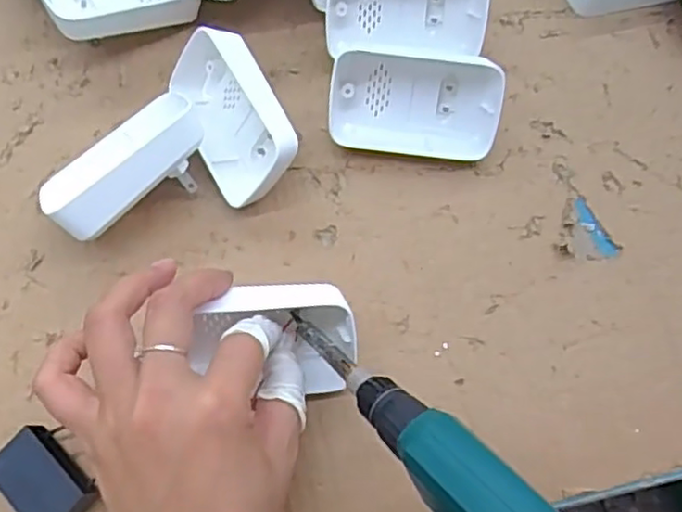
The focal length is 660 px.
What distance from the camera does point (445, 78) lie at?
1.263ft

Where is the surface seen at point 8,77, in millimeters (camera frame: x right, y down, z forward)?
(-212, -114, 418)

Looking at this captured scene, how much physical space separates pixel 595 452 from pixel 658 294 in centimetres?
9.6

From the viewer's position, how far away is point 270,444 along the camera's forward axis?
0.921ft

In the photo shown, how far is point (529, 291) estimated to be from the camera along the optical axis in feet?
1.200

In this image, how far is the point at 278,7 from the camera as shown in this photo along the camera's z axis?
43.7cm

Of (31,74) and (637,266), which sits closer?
(637,266)

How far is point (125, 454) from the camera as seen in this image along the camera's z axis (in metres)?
0.251

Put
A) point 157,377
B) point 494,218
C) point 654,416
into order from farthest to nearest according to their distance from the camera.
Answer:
point 494,218 > point 654,416 > point 157,377

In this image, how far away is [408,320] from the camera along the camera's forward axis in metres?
0.362

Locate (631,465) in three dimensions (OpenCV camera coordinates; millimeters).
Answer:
(147, 106, 333)

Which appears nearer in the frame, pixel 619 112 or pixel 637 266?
pixel 637 266

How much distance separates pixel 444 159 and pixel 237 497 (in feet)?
0.758

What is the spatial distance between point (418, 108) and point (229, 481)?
0.800 feet

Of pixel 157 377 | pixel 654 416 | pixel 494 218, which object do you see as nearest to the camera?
pixel 157 377

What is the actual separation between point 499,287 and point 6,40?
0.352 m

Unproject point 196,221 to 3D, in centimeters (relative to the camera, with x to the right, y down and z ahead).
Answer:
(-8.4, -2.0, 38.3)

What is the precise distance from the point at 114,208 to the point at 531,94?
0.853 ft

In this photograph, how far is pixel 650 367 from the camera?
0.350 m

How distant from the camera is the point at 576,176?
1.290ft

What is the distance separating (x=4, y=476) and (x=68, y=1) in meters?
0.278

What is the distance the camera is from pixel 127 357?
0.263m
